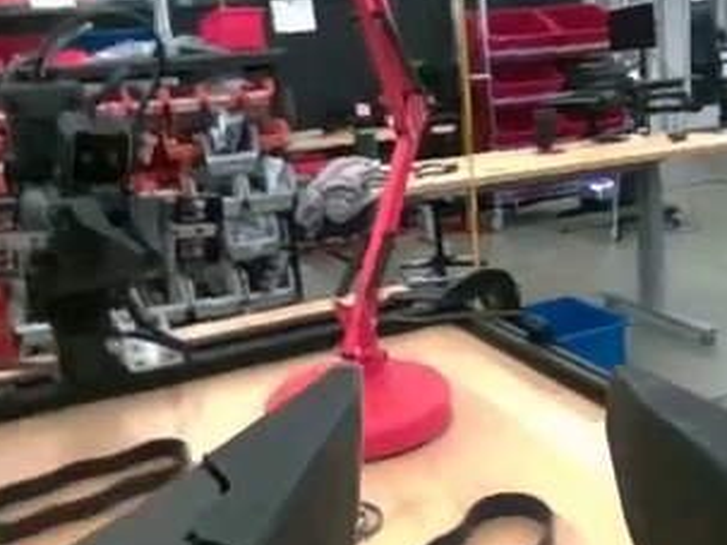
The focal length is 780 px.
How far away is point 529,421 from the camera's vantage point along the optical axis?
57.5cm

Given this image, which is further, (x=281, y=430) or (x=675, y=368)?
(x=675, y=368)

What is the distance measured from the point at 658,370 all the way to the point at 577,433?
224.7 centimetres

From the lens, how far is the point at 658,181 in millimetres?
2899

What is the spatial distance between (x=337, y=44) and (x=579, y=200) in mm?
1962

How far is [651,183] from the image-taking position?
9.521 ft

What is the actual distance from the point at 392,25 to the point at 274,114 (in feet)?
5.697

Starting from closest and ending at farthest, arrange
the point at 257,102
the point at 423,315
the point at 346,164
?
the point at 423,315 < the point at 257,102 < the point at 346,164

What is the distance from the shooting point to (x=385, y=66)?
0.643m

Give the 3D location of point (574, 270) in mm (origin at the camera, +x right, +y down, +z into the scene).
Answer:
(1041, -12, 3775)

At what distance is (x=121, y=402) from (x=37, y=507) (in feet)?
0.569

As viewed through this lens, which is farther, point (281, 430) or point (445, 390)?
point (445, 390)

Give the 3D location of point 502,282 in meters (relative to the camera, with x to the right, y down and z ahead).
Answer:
(0.152, 0.010, 0.841)

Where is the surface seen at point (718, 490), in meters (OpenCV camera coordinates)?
(0.034, 0.021, 0.074)

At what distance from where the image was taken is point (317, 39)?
386.8cm

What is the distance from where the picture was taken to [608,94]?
11.532 feet

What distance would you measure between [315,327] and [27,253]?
1.032 ft

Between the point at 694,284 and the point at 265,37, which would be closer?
the point at 265,37

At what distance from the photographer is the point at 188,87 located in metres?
2.242

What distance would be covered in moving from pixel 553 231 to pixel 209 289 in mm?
2847

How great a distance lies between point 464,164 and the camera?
2.732m

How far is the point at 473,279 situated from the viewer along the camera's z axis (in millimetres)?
831

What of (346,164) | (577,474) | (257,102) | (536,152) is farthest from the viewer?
(536,152)
